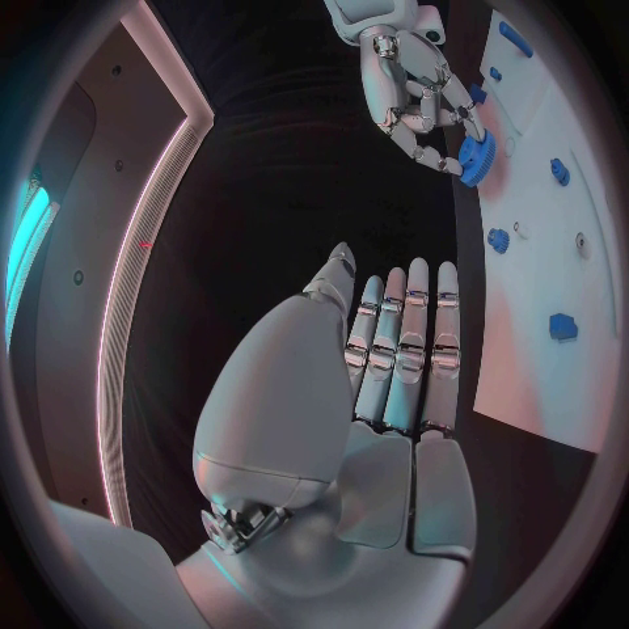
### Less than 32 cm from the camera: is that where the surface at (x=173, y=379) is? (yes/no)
No

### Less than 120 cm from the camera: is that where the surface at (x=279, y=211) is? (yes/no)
Yes

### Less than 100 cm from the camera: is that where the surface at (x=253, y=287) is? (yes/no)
Yes

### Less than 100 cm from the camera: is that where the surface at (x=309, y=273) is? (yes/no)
Yes

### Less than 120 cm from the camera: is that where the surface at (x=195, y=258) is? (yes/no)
Yes

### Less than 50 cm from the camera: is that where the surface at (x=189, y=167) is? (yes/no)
No

